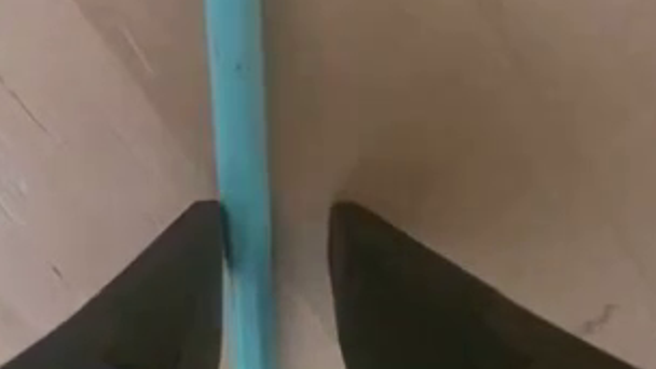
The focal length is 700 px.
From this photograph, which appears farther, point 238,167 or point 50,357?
point 238,167

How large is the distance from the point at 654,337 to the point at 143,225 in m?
0.08

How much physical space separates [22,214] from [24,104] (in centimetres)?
2.0

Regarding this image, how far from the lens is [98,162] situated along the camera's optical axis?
10.6 centimetres

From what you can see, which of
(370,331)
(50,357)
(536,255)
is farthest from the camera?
(536,255)

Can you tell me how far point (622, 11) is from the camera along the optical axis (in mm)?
95

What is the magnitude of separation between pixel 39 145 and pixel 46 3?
0.02 metres

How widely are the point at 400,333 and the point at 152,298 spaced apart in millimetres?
29

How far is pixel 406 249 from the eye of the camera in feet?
0.30

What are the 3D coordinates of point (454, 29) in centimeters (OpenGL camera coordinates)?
(1.7, 2.1, -9.6)

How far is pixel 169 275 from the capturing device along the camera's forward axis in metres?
0.08

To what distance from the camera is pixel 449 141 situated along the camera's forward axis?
4.10 inches

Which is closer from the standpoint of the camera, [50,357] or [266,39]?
[50,357]

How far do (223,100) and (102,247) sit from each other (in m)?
0.03

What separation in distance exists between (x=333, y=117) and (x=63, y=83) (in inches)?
1.61

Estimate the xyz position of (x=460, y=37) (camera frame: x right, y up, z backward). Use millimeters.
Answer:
(18, 20, -97)

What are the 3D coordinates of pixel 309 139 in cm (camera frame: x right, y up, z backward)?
(-0.3, 0.7, -10.4)

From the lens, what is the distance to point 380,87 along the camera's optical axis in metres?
0.10

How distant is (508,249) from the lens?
11.1cm

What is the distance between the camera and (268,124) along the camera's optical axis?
10.3 cm

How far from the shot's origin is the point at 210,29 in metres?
0.10

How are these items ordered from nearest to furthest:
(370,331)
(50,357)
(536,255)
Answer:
(50,357) < (370,331) < (536,255)
